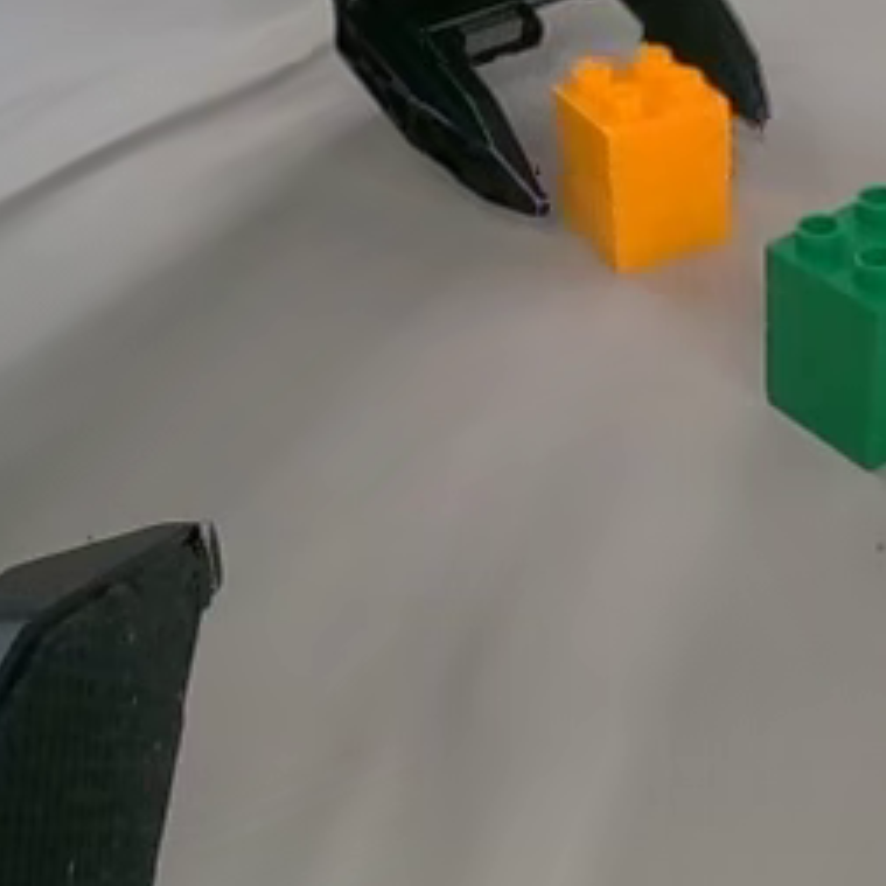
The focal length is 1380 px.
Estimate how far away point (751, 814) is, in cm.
20.9
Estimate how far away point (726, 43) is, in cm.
37.3
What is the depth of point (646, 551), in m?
0.256
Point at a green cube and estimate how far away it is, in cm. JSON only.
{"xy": [877, 288], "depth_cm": 25.1}
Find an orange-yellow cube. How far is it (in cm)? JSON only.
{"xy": [642, 190], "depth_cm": 31.9}
